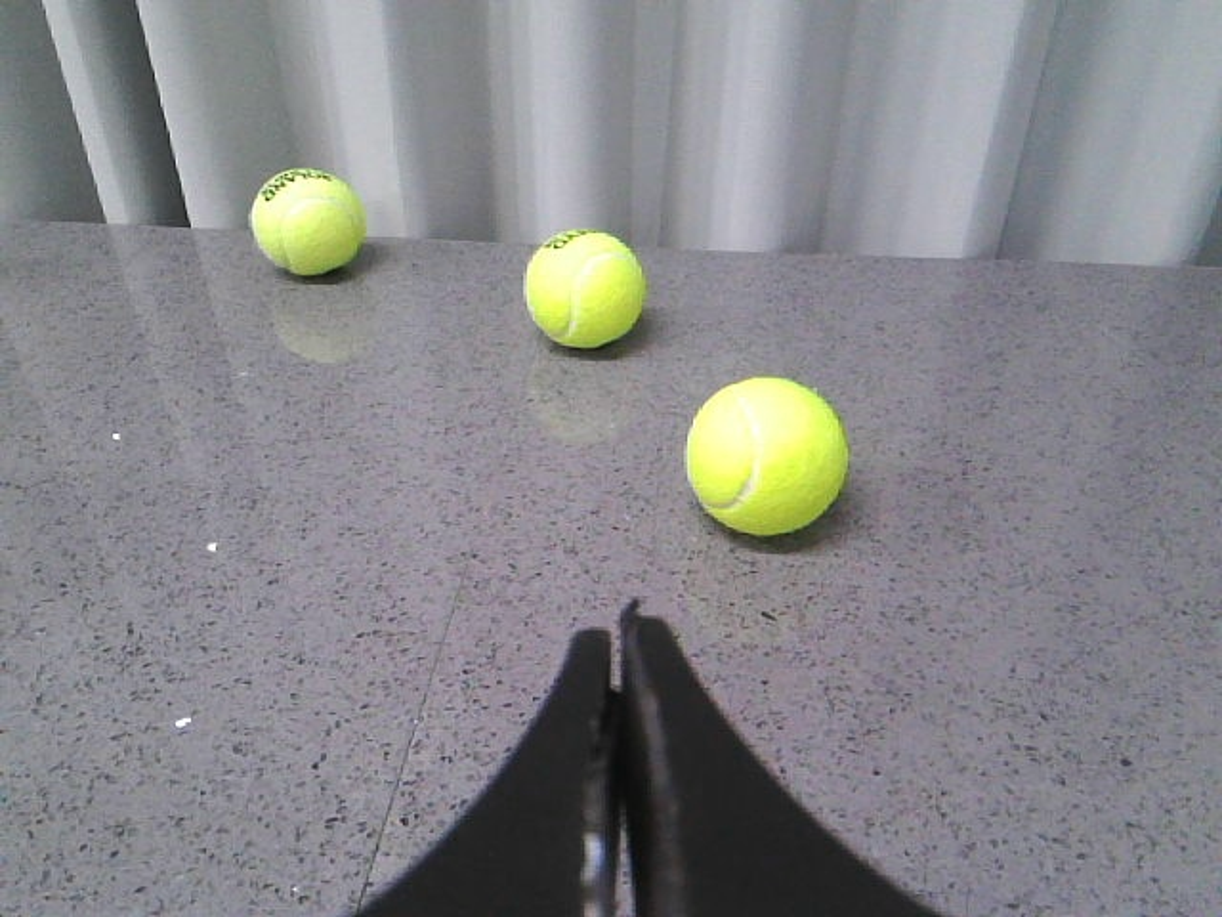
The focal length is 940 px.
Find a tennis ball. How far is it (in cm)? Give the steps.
Location: (766, 440)
Edge pixels: (686, 455), (848, 455)
Apparent size = 848 - 686 = 162 px
True size ~ 6.6 cm
Depth = focal length * true size / apparent size = 940 * 6.6 / 162 = 38.3 cm
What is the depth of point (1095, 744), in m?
0.316
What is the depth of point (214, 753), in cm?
30.9
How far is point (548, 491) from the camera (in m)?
0.429
